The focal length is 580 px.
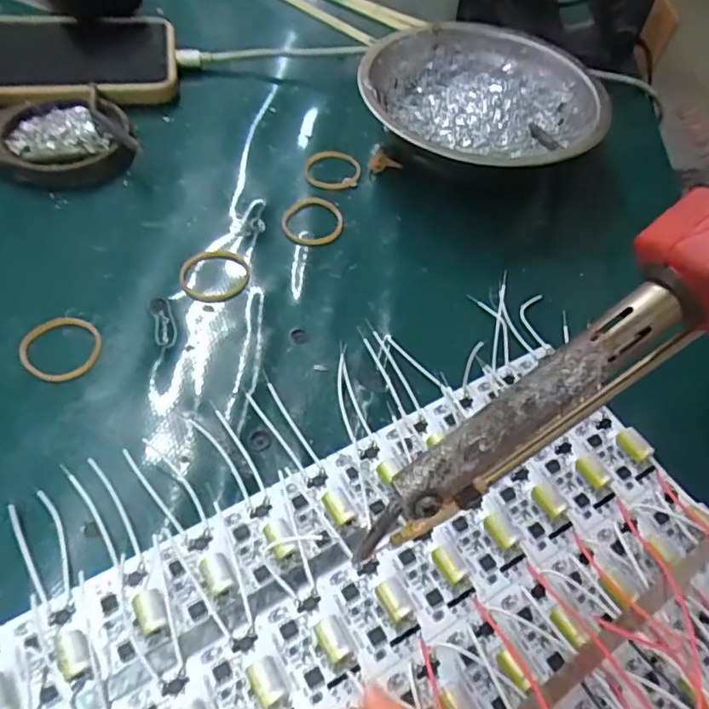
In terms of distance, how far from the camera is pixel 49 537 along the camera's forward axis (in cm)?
19.7

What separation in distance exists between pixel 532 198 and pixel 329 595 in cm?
21.8

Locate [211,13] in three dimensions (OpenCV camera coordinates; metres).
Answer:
(-0.139, -0.333, 0.568)

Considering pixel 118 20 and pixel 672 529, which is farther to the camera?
pixel 118 20

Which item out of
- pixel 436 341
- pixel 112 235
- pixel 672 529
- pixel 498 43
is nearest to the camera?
pixel 672 529

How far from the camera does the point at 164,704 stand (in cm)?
17.1

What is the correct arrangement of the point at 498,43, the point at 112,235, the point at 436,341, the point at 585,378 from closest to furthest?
the point at 585,378, the point at 436,341, the point at 112,235, the point at 498,43

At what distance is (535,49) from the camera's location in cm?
33.3

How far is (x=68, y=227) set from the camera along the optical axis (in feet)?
0.93

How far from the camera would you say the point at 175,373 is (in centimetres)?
23.7

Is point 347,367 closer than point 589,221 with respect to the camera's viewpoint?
Yes

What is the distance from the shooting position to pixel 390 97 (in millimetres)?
331

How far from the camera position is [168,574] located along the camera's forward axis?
191mm

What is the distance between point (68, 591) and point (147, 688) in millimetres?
40

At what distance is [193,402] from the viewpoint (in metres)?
0.23

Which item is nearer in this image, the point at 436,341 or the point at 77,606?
the point at 77,606

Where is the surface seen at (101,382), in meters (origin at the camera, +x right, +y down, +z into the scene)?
(-0.101, 0.011, 0.233)

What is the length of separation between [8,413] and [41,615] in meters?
0.08

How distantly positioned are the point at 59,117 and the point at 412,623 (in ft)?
1.02

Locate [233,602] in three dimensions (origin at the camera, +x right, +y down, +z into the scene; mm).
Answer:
(-39, 79, 186)

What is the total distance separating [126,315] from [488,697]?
20.0 cm

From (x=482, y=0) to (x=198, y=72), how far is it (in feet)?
0.65

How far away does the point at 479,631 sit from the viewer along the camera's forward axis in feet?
0.61
